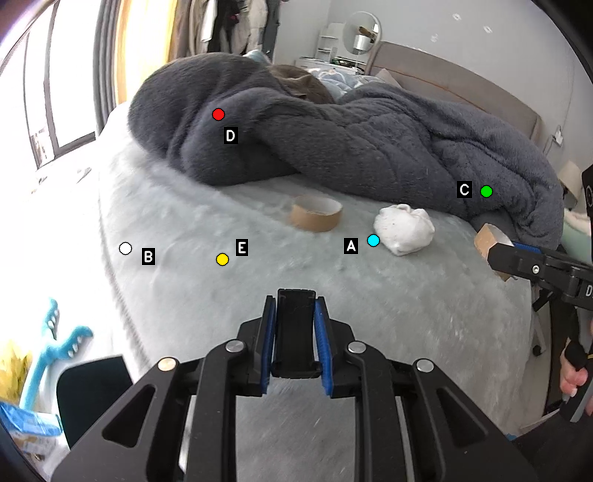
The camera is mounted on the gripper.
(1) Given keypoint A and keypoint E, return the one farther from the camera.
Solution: Keypoint A.
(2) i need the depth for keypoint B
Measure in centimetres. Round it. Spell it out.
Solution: Eighteen centimetres.
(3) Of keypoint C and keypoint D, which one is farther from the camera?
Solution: Keypoint C.
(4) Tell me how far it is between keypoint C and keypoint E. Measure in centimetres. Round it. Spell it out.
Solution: Forty centimetres.
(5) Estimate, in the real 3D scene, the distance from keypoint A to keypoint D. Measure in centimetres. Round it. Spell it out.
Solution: Twenty-two centimetres.
